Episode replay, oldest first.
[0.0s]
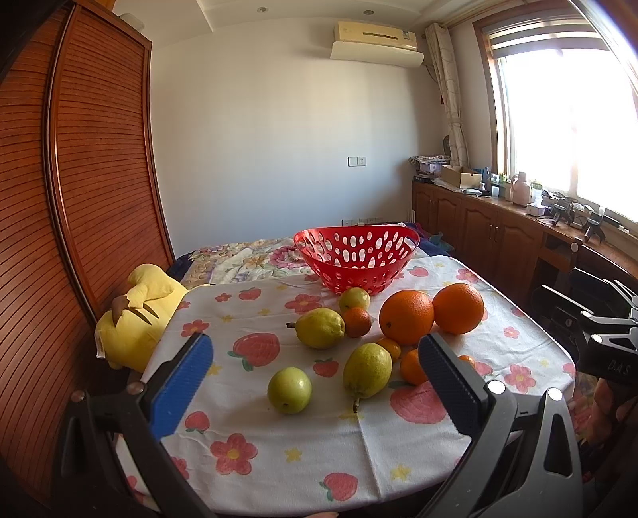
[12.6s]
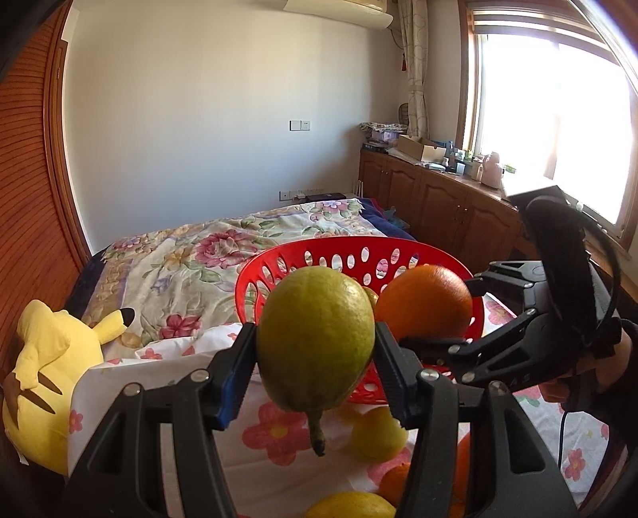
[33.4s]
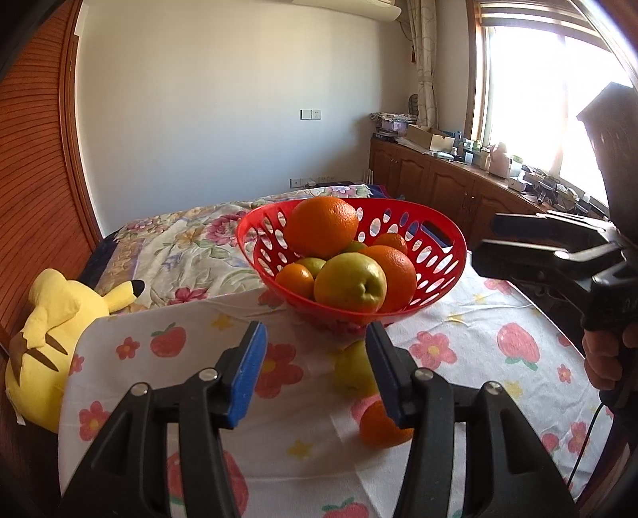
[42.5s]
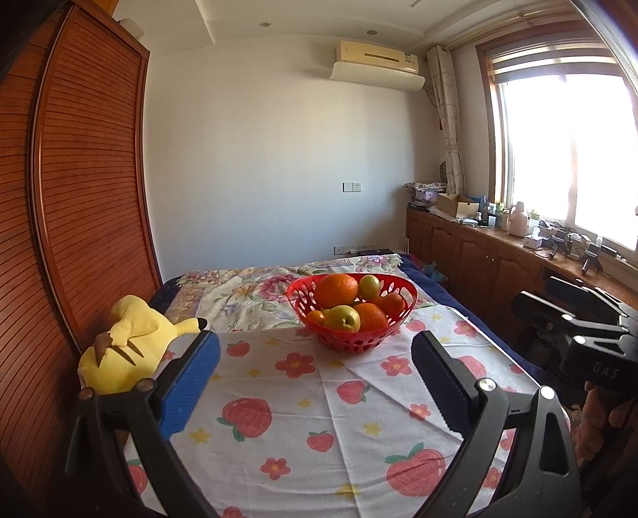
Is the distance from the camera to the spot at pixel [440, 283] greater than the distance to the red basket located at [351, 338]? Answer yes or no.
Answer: Yes
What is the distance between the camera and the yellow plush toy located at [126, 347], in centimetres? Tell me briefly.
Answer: 48.7 centimetres or so.
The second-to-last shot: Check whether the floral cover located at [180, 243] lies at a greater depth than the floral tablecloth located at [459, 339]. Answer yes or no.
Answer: Yes
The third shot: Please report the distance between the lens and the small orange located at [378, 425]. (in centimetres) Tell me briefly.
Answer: 14.2 centimetres.
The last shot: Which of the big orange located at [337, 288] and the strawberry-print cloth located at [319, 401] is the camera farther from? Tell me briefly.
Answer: Looks like the big orange.
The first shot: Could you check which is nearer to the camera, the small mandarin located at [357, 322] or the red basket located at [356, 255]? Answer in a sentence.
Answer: It looks like the small mandarin is nearer.
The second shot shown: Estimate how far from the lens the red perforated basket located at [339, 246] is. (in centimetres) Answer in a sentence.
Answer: That's 33.0 centimetres.
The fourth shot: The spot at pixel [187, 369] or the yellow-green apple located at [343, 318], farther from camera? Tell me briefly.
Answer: The yellow-green apple located at [343, 318], I'd say.
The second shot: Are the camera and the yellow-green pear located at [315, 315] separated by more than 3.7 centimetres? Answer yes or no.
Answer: Yes
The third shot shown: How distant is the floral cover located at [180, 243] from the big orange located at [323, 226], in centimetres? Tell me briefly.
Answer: About 85.4 centimetres, straight-line.
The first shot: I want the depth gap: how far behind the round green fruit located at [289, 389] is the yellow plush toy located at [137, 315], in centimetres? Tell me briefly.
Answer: Looks like 28.6 centimetres.
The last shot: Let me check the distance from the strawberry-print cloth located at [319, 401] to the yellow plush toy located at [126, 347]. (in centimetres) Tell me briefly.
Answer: Just about 54.1 centimetres.
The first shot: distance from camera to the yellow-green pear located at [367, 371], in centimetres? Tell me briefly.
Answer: Estimated at 24.6 centimetres.
